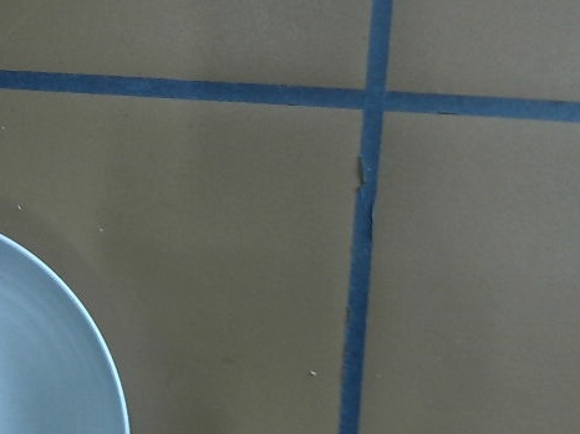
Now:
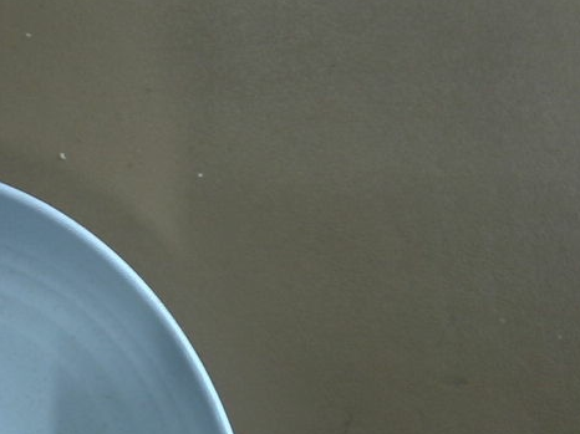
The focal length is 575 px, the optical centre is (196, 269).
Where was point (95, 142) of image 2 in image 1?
[40, 201]
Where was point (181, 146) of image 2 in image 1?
[92, 210]
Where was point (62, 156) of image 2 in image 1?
[19, 207]
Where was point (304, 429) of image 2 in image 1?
[146, 381]
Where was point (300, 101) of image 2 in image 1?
[163, 194]
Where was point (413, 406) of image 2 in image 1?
[206, 372]
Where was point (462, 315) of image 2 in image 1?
[237, 326]
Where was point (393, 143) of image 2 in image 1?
[212, 225]
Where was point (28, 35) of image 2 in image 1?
[3, 127]
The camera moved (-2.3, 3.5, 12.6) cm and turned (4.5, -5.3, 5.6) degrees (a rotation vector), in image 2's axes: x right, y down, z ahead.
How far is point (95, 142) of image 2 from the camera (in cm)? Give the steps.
Match in image 1: (40, 201)
Lens distortion: small
Corrected for the turn = (40, 201) rotated by (-4.5, 5.3, -5.6) degrees = (93, 260)
Disparity in y = 260 - 142 = 118 px
Pixels from centre = 260 - 269 = -9 px
Depth = (focal length * move down - pixels from centre * move ahead) / disparity = (575 * 3.5 - (-9) * 12.6) / 118 = (2012.5 - (-113.4)) / 118 = 2125.9 / 118 = 18.0 cm
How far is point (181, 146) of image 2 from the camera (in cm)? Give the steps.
Match in image 1: (92, 210)
Lens distortion: small
Corrected for the turn = (92, 210) rotated by (-4.5, 5.3, -5.6) degrees = (143, 263)
Disparity in y = 263 - 146 = 117 px
Pixels from centre = 263 - 269 = -6 px
Depth = (focal length * move down - pixels from centre * move ahead) / disparity = (575 * 3.5 - (-6) * 12.6) / 117 = (2012.5 - (-75.6)) / 117 = 2088.1 / 117 = 17.8 cm
